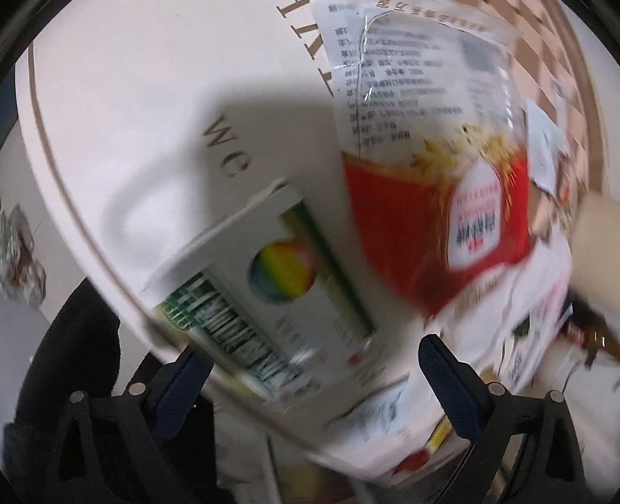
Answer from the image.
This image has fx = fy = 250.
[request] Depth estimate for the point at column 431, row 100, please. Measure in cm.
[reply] 10.4
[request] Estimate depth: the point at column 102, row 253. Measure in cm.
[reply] 9.3
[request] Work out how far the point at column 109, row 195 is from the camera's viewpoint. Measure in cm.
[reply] 8.6
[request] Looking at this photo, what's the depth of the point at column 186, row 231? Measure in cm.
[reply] 10.0
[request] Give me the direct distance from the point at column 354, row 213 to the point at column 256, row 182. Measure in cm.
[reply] 4.7
